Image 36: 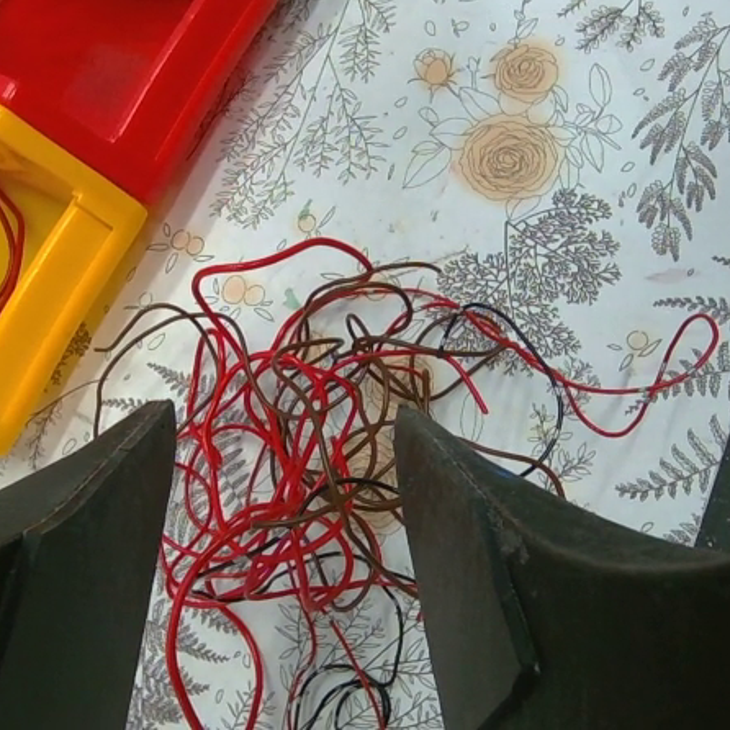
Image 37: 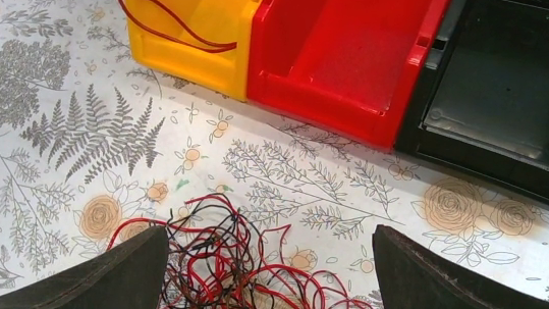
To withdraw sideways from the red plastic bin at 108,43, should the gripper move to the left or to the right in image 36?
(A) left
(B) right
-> (B)
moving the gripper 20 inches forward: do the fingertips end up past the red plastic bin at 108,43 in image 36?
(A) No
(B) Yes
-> (B)
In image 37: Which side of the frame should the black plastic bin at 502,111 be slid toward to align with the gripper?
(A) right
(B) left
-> (B)
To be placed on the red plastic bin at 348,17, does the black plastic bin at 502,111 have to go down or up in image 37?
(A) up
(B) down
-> (A)
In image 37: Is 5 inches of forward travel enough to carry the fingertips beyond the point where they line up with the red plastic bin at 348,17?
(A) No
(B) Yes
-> (A)
